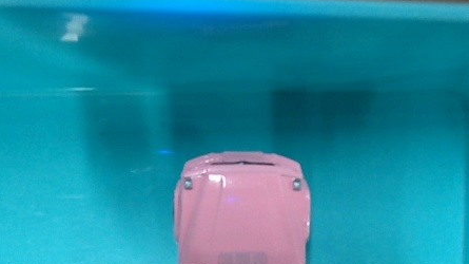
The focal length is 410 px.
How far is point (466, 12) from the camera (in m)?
0.122
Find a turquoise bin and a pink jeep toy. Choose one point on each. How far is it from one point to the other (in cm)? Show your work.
Turquoise bin: at (442, 126), depth ≈ 23.4 cm
Pink jeep toy: at (240, 202), depth ≈ 14.5 cm
Offset in the image plane ≈ 11.6 cm
Depth offset = 23.4 - 14.5 = 8.9 cm
Straight-line distance = √(offset in the image plane² + depth offset²) = √(11.6² + 8.9²) = 14.6 cm
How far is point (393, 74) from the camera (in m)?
0.191
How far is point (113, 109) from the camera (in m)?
0.201
